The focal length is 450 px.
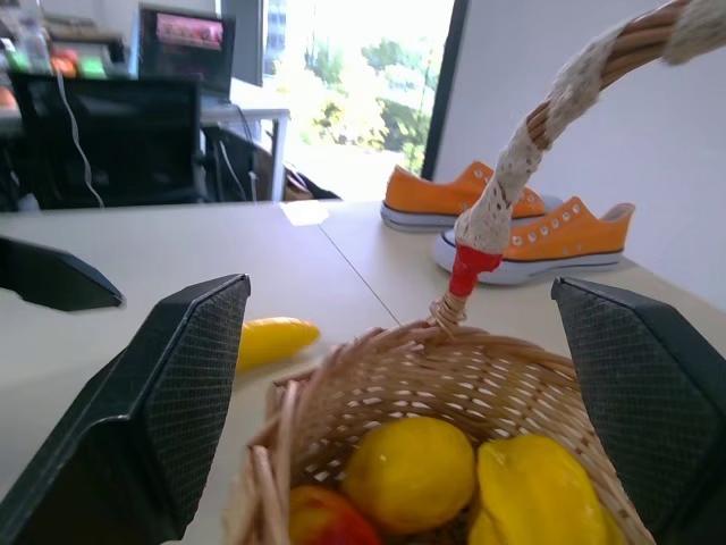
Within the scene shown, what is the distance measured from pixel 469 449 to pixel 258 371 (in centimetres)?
17.8

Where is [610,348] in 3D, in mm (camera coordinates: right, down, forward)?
(45, 14, 80)

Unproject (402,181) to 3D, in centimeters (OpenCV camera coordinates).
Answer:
(6.4, -12.9, 63.9)

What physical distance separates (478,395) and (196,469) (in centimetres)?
23.3

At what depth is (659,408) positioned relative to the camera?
0.066 meters

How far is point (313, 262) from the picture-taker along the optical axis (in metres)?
0.547

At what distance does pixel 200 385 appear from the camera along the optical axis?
7.2cm

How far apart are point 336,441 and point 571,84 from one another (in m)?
0.206

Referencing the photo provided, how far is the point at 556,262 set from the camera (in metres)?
0.579

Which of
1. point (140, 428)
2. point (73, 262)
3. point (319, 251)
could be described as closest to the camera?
point (140, 428)

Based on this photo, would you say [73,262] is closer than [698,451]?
No

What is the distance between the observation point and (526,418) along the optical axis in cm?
26.6

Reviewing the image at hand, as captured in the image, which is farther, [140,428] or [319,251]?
[319,251]

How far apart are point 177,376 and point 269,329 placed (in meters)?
0.304

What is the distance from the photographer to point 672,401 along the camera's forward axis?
0.064 meters

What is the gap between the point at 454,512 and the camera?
8.85 inches

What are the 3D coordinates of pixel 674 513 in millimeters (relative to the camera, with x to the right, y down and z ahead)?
(45, 34, 62)

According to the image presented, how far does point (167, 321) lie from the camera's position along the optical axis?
0.230ft

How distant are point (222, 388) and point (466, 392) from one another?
0.726 ft

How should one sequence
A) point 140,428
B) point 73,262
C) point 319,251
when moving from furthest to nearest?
point 319,251 > point 73,262 > point 140,428

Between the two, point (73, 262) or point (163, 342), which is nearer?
point (163, 342)

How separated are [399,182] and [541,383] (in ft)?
1.392

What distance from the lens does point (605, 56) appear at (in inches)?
5.75
